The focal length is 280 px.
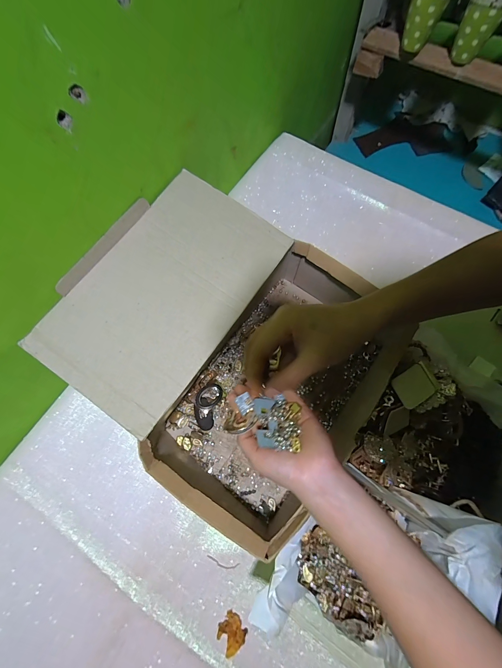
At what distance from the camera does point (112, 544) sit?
0.380 meters

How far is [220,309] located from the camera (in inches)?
14.08

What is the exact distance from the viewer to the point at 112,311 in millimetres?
350

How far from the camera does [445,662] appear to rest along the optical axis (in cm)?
20.3

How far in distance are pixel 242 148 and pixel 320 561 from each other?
63.6 centimetres

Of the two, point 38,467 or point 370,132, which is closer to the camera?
point 38,467

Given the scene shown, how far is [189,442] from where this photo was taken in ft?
1.339

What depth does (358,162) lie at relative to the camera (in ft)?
2.451

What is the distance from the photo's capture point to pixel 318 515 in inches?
9.98

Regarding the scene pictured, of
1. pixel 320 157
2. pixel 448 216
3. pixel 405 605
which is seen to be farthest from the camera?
pixel 320 157

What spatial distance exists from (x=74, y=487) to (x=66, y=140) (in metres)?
0.432

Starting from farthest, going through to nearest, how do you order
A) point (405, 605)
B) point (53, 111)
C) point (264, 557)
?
point (264, 557) → point (53, 111) → point (405, 605)

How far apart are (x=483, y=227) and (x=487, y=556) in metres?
0.473

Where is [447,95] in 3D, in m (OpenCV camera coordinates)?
(0.509, -0.617, 0.724)

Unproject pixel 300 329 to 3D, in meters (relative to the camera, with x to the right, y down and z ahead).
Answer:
(0.041, -0.004, 0.232)

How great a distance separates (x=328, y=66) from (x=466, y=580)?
92.0cm

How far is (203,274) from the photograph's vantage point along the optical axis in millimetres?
370

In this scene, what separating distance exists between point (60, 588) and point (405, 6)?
110.7cm

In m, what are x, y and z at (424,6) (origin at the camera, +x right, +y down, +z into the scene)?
(0.256, -0.483, 0.413)

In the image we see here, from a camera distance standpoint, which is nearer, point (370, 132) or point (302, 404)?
point (302, 404)

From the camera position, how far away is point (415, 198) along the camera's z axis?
51.3 cm

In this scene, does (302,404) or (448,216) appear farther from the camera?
(448,216)

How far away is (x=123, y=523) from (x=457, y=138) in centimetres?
110.3
